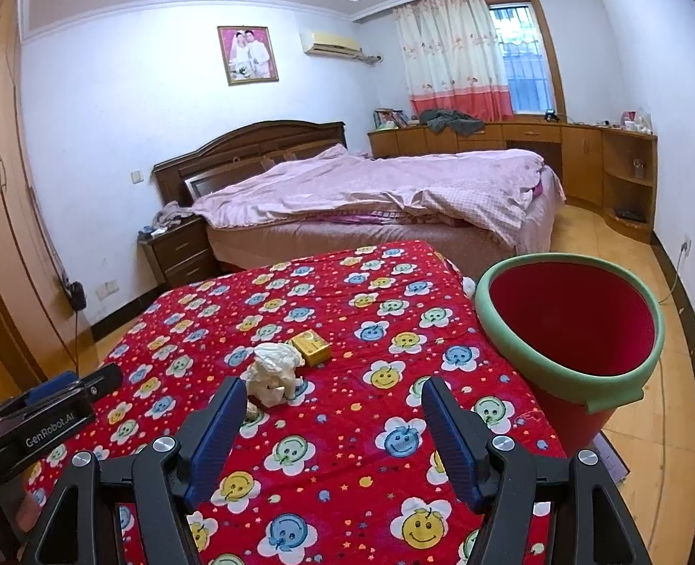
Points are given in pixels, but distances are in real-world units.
Calculate the distance from the spot at pixel [191, 166] to the spot at pixel [498, 163].
2.12 m
Judge whether the spot at pixel [567, 226] lies more than 4 m away from the camera. Write 1 for yes and 0 for no.
0
How far do you reckon the spot at pixel [158, 276] is from the spot at pixel [436, 349]?
Best guess: 2.11 m.
So how far away from us is the spot at pixel [158, 276] in this picture?
The depth is 1.88 m.
Camera distance of the spot at pixel [498, 163]?
That's 1.54 m.
Would the spot at pixel [128, 266] be more than 5 m from the camera in this shot? Write 1 for yes and 0 for no.
0
Which of the spot at pixel [436, 349] and the spot at pixel [191, 166] is the camera farther from?
The spot at pixel [191, 166] is farther.
